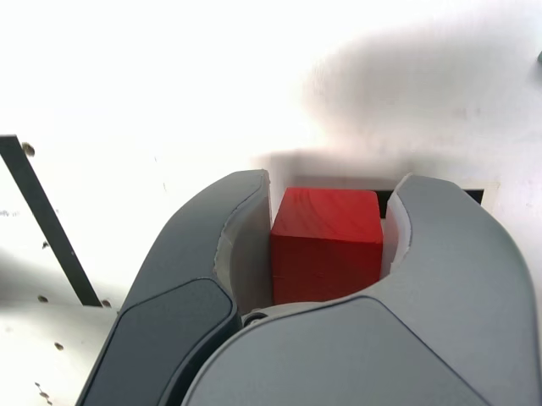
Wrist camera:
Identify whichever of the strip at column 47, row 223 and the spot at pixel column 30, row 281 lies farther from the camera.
Looks like the spot at pixel column 30, row 281.
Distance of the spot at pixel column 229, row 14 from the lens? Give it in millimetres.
149 millimetres, roughly.
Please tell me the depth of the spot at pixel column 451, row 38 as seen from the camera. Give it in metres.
About 0.137 metres from the camera.
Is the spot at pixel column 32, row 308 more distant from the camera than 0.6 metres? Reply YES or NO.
NO
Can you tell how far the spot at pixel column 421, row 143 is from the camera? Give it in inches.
Close to 6.3 inches.
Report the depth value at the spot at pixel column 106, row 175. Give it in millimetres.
Close to 207 millimetres.
